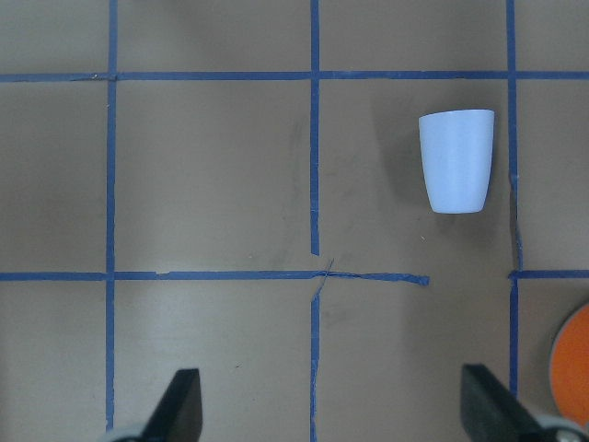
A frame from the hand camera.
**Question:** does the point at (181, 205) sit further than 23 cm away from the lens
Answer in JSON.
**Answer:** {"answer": true}

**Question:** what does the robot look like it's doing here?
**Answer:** probably tabletop pick and place

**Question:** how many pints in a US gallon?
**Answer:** There are 8 pints in a US gallon.

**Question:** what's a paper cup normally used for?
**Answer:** It's normally used for holding drinks.

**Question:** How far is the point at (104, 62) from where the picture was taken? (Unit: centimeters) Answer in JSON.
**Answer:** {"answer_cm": 51.2}

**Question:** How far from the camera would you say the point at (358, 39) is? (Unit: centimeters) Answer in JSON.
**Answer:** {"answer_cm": 51.3}

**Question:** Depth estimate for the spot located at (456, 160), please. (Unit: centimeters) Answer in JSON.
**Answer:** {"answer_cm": 45.1}

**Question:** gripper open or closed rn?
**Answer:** open

